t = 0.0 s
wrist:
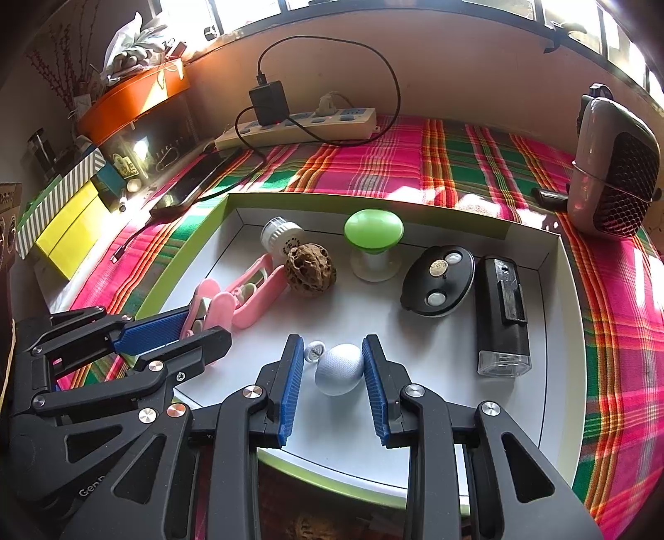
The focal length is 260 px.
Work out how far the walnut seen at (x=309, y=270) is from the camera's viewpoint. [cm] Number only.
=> 13.5
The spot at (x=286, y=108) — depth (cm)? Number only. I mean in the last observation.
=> 32.6
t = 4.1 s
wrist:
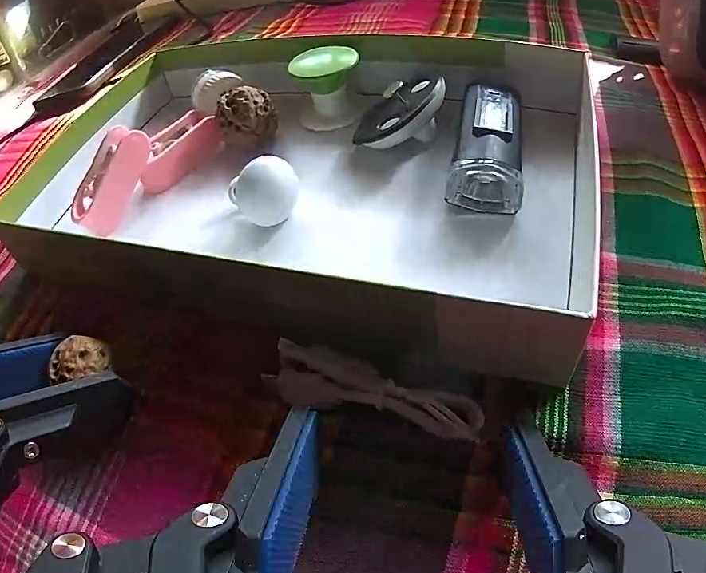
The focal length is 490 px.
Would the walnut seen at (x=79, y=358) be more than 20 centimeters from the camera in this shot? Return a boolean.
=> false
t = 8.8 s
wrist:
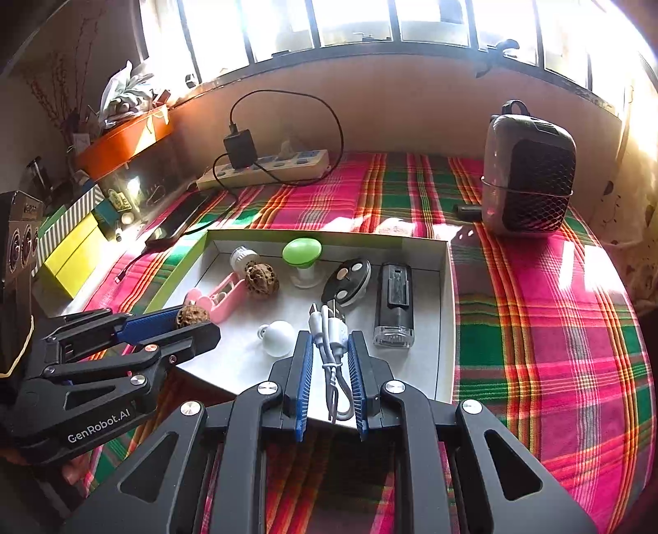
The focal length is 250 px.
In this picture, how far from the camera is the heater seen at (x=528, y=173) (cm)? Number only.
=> 16.3
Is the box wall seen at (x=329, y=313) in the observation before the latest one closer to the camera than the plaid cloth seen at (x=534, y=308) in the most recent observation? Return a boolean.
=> true
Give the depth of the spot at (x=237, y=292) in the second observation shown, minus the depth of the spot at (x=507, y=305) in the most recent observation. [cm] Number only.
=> -3.2
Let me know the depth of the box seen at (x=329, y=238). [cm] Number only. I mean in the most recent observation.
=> 21.6
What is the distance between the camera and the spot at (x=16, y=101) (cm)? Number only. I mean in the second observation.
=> 40.9
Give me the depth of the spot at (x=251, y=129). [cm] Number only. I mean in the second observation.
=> 20.8
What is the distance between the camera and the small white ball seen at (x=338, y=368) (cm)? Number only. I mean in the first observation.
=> 10.2
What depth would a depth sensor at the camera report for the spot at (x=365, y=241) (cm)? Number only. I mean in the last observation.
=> 20.6
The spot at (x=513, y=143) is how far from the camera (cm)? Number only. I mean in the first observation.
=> 26.0
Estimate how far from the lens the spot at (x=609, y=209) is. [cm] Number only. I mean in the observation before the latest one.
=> 16.7
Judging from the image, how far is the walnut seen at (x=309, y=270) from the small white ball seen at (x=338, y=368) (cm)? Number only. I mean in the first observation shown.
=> 5.5
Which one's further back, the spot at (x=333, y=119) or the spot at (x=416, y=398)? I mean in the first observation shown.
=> spot at (x=333, y=119)
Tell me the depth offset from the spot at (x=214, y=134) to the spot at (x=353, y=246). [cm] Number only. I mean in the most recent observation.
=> -25.1
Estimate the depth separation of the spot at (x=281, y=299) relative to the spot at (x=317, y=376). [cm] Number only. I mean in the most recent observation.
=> 5.1
